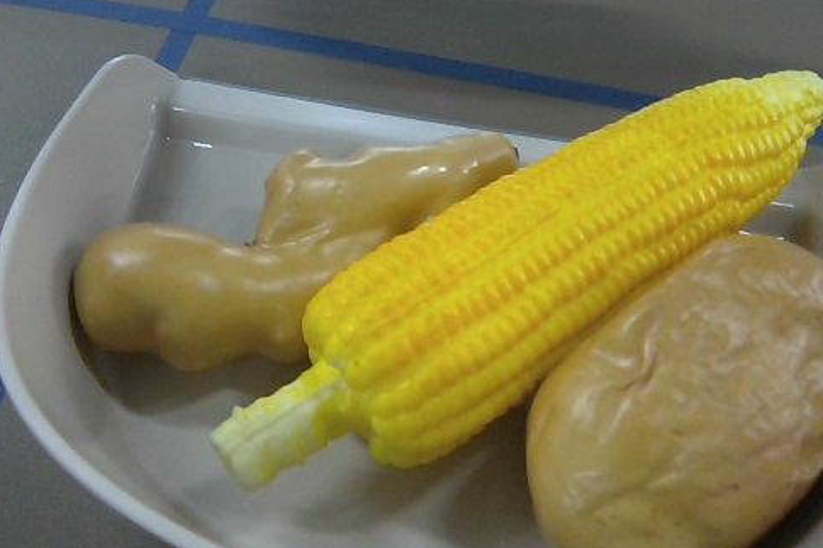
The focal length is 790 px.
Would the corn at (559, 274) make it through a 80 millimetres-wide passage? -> Yes.
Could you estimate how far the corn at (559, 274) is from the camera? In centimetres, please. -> Around 18.5 centimetres.
